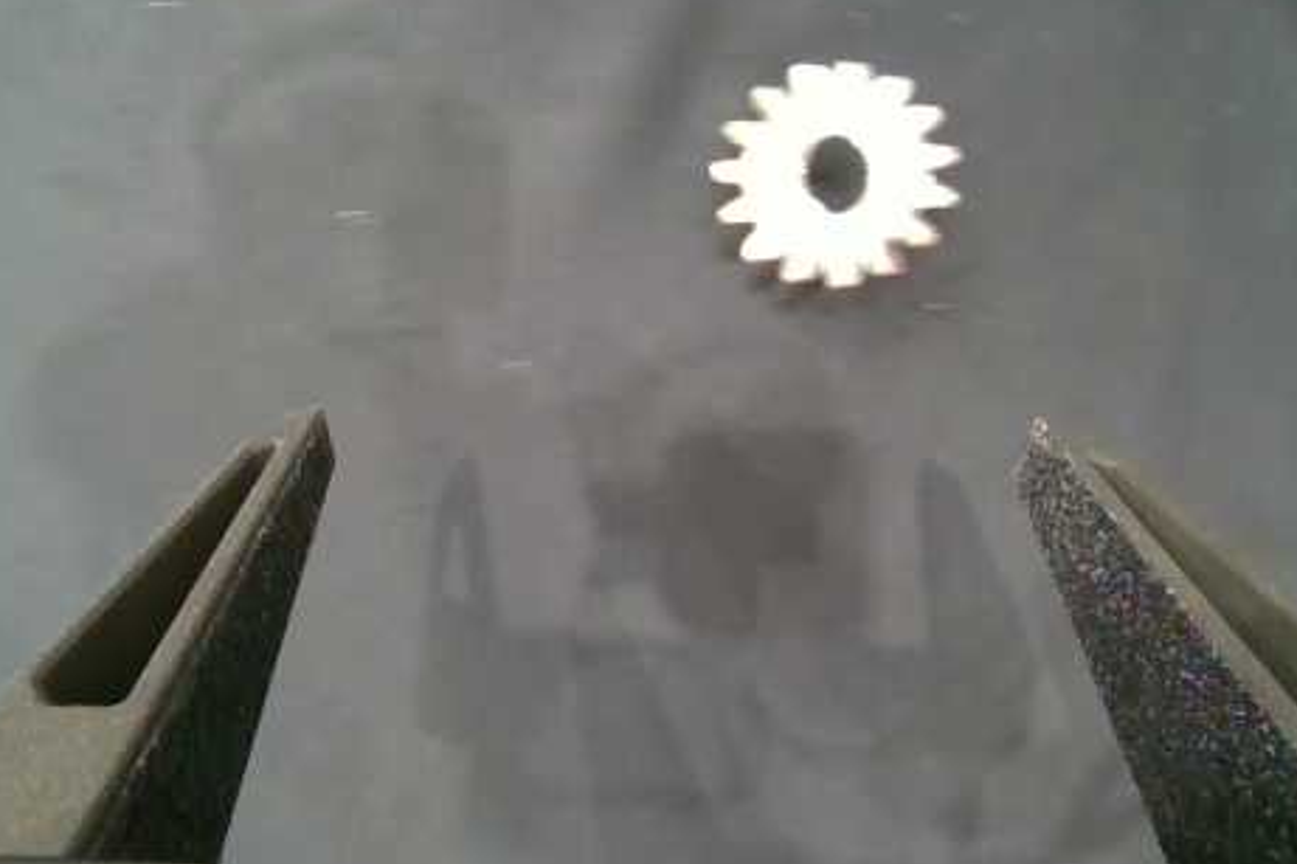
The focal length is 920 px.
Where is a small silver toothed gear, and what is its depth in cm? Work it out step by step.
Pixel: (839, 102)
Endpoints: (713, 174), (932, 174)
Apparent span = 932 − 713 = 219 px
Actual span ≈ 4.1 cm
Depth = focal length × actual span / apparent span = 920 × 4.1 / 219 = 17.2 cm
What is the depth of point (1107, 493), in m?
0.105
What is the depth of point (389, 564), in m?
0.201
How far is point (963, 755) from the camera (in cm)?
19.4
